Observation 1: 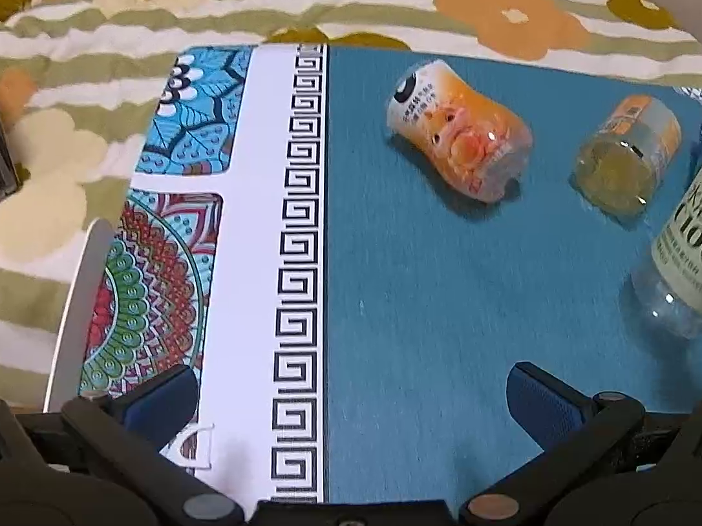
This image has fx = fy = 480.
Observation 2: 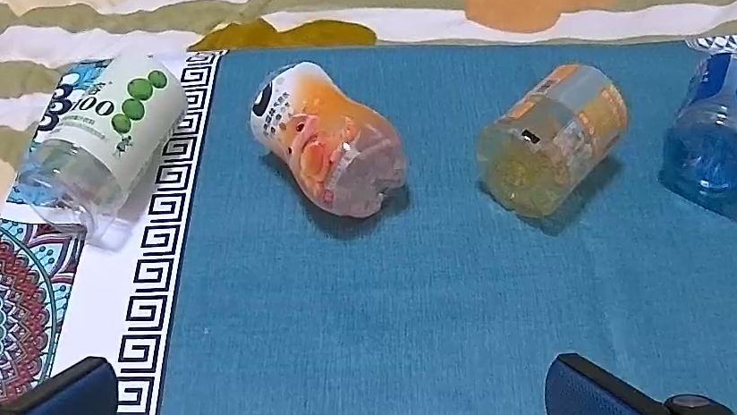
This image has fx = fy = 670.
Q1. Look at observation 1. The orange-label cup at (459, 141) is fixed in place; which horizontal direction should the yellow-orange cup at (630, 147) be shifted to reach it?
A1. left

